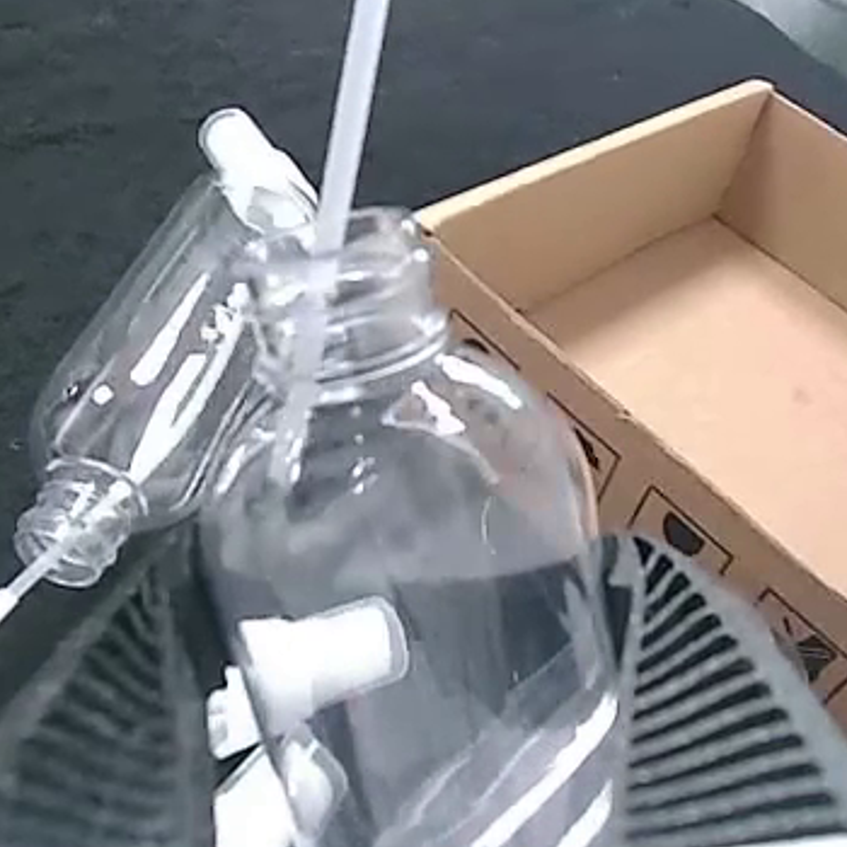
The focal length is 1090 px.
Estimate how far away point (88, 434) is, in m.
0.232
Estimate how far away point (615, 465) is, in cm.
25.0
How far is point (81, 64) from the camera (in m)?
0.373
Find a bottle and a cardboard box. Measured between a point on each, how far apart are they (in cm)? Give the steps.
Bottle: at (427, 511), depth ≈ 11.0 cm
Cardboard box: at (826, 385), depth ≈ 34.0 cm
Offset in the image plane ≈ 11.6 cm
Depth offset = 34.0 - 11.0 = 23.0 cm
Straight-line distance = sqrt(offset in the image plane^2 + depth offset^2) = sqrt(11.6^2 + 23.0^2) = 25.8 cm
